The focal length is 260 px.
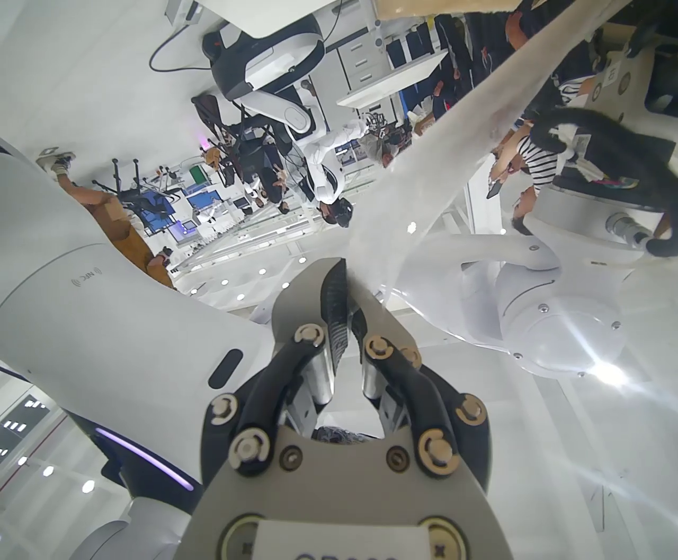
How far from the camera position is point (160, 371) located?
1.059 ft

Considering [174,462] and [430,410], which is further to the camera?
[174,462]

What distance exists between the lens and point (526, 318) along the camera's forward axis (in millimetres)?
175

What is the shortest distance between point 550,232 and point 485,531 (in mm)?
181

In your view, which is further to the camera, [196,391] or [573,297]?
[196,391]

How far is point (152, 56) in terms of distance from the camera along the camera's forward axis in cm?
134.7

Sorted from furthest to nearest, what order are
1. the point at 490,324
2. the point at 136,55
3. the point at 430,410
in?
1. the point at 136,55
2. the point at 490,324
3. the point at 430,410

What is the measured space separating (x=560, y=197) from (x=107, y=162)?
3.94m

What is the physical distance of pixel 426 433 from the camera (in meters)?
0.06

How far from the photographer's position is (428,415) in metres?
0.07

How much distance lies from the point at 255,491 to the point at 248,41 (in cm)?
185.7

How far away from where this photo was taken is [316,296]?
11.0 cm

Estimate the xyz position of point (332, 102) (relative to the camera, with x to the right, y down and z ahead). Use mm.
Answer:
(-141, -1937, 2705)

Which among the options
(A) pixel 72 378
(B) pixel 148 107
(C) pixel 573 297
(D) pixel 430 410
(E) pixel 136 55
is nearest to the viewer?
(D) pixel 430 410

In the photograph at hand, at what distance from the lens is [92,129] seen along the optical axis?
184.7 centimetres

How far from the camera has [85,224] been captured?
0.36 meters

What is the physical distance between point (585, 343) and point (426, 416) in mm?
172

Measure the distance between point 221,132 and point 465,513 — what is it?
3.05 metres

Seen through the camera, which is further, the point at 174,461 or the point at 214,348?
the point at 214,348

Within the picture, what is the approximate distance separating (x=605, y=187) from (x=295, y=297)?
0.623ft

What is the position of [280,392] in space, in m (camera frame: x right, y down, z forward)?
(-0.019, 0.033, 0.073)

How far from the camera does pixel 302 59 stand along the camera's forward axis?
4.743ft

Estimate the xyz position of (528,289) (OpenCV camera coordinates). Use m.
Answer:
(0.130, 0.007, 0.176)
